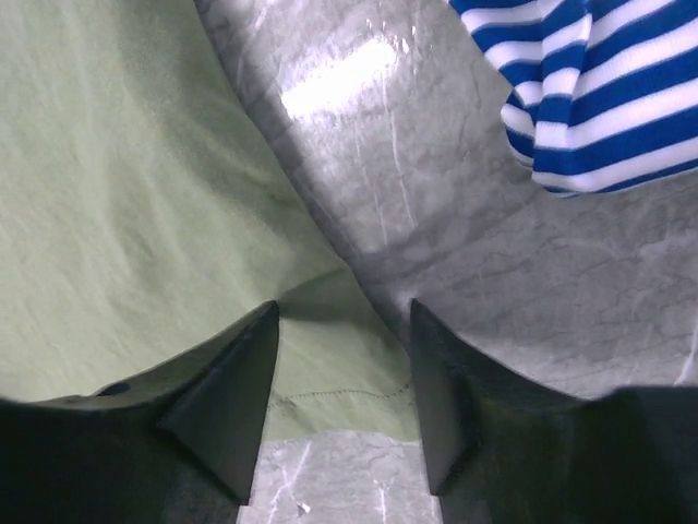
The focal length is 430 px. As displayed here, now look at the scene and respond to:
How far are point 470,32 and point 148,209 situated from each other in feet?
0.450

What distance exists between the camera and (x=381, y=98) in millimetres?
123

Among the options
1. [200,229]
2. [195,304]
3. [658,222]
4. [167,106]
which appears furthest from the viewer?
[195,304]

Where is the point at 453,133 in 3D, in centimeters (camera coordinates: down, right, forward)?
(-3.6, 2.7, 12.1)

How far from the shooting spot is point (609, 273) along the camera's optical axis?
122 millimetres

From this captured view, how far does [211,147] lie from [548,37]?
0.108 metres

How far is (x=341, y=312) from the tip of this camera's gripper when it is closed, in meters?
0.011

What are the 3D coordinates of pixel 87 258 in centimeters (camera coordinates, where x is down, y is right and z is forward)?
(-0.1, -12.9, 20.3)

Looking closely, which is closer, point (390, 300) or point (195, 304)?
point (390, 300)

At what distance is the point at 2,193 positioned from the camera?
0.205 m

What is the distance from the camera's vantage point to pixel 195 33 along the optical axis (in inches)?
5.19

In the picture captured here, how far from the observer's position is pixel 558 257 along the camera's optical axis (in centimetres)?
12.5

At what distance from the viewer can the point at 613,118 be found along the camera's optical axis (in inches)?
3.08

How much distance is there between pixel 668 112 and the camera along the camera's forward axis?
0.244ft

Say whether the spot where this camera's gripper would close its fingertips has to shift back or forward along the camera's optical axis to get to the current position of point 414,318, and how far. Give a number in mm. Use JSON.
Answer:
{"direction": "back", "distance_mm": 21}

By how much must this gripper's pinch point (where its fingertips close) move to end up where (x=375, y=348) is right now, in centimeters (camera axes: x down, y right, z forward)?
(1.5, 1.2, 1.4)

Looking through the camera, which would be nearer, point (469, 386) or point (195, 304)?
point (469, 386)

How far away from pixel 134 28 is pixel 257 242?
0.079m

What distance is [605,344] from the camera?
0.431 feet

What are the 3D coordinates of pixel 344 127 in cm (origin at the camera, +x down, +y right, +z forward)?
(-4.1, -0.4, 13.1)

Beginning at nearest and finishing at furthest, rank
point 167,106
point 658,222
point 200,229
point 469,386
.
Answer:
point 469,386 → point 658,222 → point 167,106 → point 200,229

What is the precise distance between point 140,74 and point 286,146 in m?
0.055

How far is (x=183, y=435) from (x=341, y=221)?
9.0cm

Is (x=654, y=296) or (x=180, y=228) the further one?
(x=180, y=228)

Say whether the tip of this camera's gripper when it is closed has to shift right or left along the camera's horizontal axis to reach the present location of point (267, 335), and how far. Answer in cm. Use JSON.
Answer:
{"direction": "left", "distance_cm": 2.1}

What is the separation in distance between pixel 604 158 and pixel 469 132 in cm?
4.5

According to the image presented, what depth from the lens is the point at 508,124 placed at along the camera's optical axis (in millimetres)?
96
